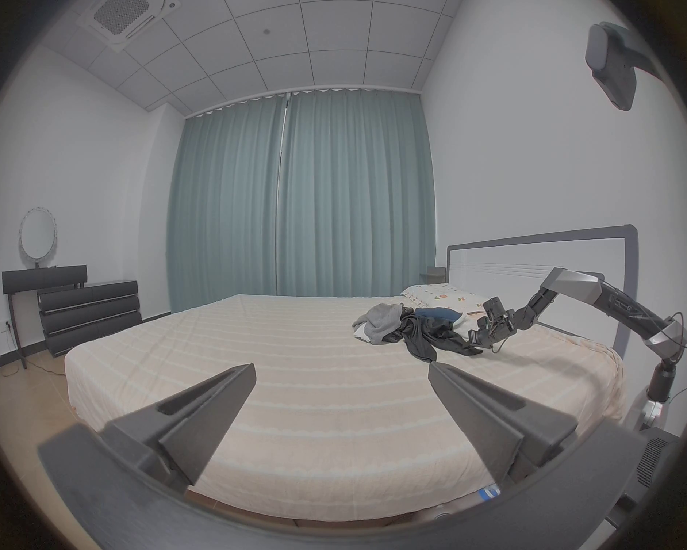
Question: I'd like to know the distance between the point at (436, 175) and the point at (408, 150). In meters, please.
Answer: roughly 0.425 m

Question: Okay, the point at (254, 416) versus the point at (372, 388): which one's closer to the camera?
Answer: the point at (254, 416)

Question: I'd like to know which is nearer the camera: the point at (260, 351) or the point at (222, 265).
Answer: the point at (260, 351)

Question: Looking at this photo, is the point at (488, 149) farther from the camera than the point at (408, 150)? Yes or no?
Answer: no

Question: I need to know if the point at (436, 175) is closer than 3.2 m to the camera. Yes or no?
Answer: yes

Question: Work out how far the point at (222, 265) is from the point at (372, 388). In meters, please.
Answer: roughly 2.110 m

